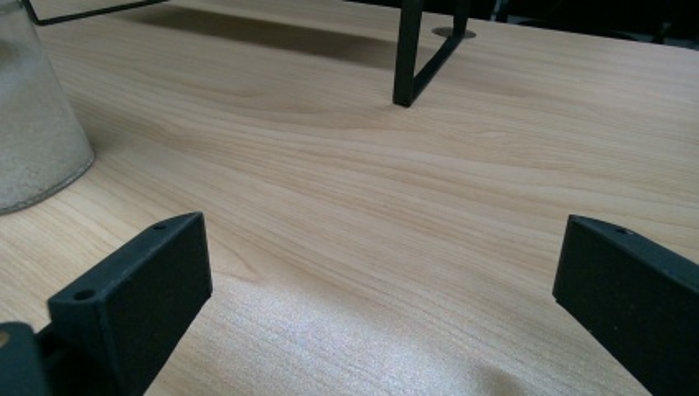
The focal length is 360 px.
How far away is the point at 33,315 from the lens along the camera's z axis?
144 millimetres
